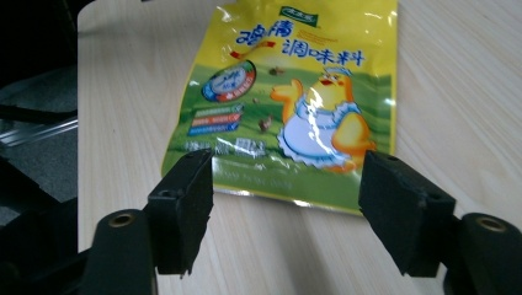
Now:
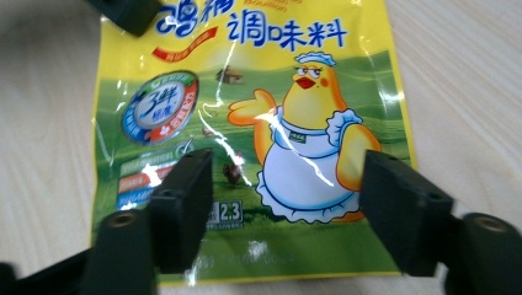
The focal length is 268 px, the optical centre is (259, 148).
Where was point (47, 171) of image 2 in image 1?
[162, 124]
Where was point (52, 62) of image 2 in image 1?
[171, 54]
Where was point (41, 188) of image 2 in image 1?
[157, 134]
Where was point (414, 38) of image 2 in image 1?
[440, 68]
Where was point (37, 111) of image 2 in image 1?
[158, 85]
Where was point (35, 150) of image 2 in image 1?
[155, 109]
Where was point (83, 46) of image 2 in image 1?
[193, 46]
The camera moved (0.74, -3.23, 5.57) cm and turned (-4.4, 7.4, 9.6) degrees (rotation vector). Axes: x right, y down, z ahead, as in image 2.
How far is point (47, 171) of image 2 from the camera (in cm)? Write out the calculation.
Same point in image 1: (162, 124)
Lens distortion: small
Without the rotation = (162, 124) rotated by (4.4, -7.4, -9.6) degrees = (115, 122)
Disparity in x = 115 - 47 = 68 px
Pixels from centre = 115 - 259 = -144 px
Depth = (focal length * move right - pixels from centre * move ahead) / disparity = (268 * 0.74 - (-144) * 5.57) / 68 = (198.32 - (-802.08)) / 68 = 1000.4 / 68 = 14.7 cm
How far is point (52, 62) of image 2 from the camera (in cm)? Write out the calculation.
Same point in image 1: (171, 54)
Lens distortion: small
Without the rotation = (171, 54) rotated by (4.4, -7.4, -9.6) degrees = (110, 45)
Disparity in x = 110 - 52 = 58 px
Pixels from centre = 110 - 259 = -149 px
Depth = (focal length * move right - pixels from centre * move ahead) / disparity = (268 * 0.74 - (-149) * 5.57) / 58 = (198.32 - (-829.93)) / 58 = 1028.25 / 58 = 17.7 cm
